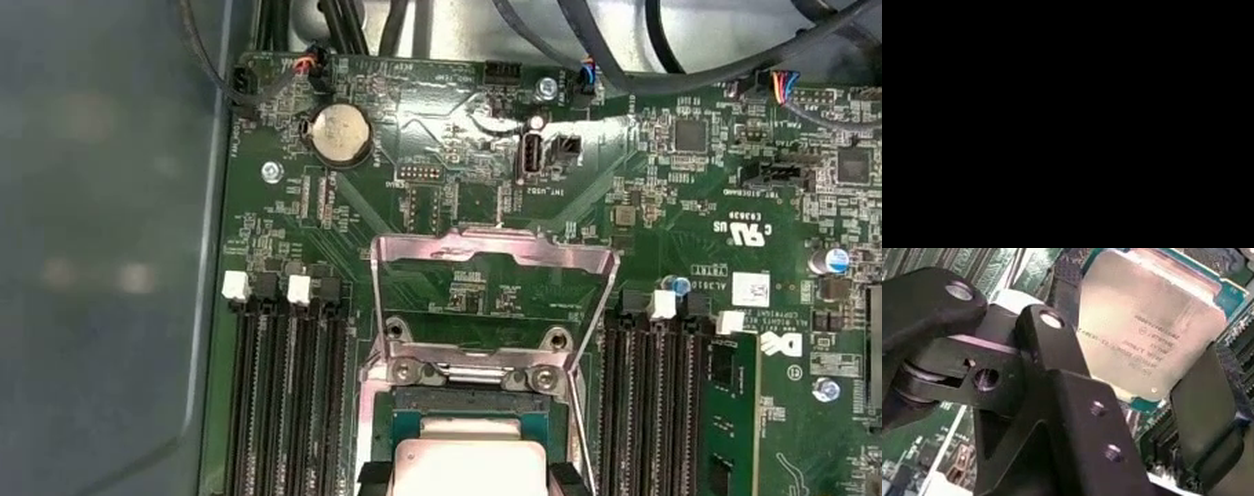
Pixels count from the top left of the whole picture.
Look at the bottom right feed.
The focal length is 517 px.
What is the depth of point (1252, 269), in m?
0.169
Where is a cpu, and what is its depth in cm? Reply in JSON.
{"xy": [1152, 323], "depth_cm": 14.7}
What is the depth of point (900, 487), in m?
0.223
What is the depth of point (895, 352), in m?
0.085
